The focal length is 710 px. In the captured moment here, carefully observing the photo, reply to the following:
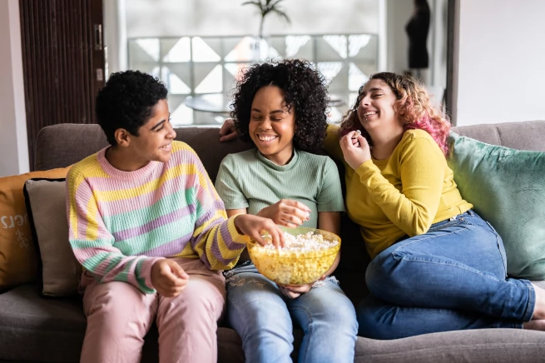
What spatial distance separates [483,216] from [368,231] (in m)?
0.37

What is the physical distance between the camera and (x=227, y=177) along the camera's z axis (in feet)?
6.90

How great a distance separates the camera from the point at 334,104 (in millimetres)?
4865

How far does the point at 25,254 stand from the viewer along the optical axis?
6.82 feet

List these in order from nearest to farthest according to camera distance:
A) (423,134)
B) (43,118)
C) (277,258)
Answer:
(277,258) → (423,134) → (43,118)

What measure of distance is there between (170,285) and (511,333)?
867 millimetres

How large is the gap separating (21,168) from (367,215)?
2605 mm

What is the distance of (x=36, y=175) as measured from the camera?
84.6 inches

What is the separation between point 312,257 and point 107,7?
309cm

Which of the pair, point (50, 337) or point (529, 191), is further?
point (529, 191)

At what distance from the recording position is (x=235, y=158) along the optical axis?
213 centimetres

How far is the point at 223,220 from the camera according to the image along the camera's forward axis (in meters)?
1.96

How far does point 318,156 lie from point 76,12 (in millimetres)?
2578

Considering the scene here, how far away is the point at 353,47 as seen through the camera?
4772 mm

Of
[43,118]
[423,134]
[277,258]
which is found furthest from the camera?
[43,118]

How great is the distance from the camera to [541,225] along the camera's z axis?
215cm

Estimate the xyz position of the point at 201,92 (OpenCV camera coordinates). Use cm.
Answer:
(-48, -60, 481)

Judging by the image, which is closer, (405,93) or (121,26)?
(405,93)

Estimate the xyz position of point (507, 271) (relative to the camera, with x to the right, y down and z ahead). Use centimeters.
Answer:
(73, 28, 220)

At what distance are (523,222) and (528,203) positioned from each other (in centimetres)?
6

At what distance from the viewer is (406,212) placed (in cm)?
192

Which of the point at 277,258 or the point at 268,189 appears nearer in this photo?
the point at 277,258

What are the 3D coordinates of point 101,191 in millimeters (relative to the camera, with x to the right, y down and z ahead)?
(-450, 25, 1845)
